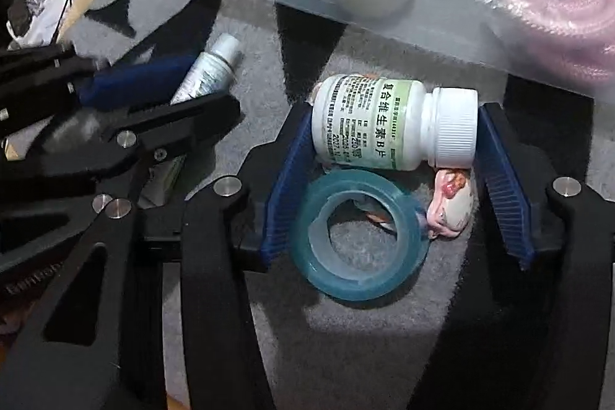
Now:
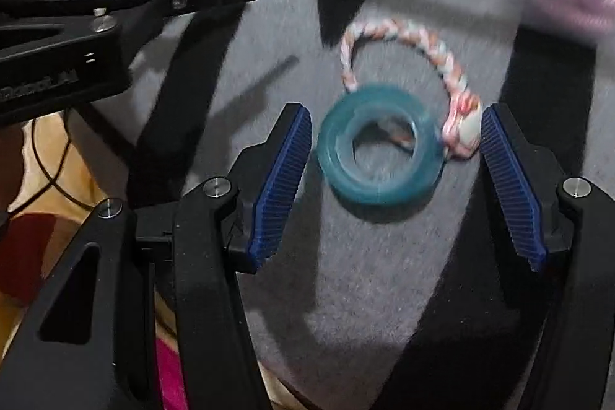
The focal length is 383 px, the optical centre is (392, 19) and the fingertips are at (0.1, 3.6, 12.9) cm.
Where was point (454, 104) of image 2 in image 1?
[439, 186]
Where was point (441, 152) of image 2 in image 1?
[426, 234]
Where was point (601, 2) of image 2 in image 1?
[601, 52]
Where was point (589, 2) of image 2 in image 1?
[587, 52]
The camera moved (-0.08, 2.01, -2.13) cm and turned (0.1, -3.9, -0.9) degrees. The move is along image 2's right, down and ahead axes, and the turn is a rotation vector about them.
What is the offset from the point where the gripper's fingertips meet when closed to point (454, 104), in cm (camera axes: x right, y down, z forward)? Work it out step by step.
Same point in image 1: (439, 186)
Lens distortion: too large to triangulate
Depth by eye: about 12.7 cm
Right of the camera = (x - centre x) * depth / focal length = (454 - 392) * 12.7 / 383 = 2.1 cm
Down from the camera = (y - centre y) * depth / focal length = (104 - 19) * 12.7 / 383 = 2.8 cm
From the fingertips = (right, down, depth) - fingertips = (2.1, 2.8, 12.7) - (0.1, 3.6, 12.9) = (2.0, -0.8, -0.2) cm
Between the fingers? maybe
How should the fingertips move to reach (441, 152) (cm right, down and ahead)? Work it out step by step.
Same point in image 1: (426, 234)
Lens distortion: too large to triangulate
Depth by eye: about 11.8 cm
Right of the camera: about 1.6 cm
Down from the camera: about 4.3 cm
From the fingertips = (right, down, depth) - fingertips = (1.6, 4.3, 11.8) - (0.1, 3.6, 12.9) = (1.5, 0.7, -1.1) cm
Between the fingers? yes
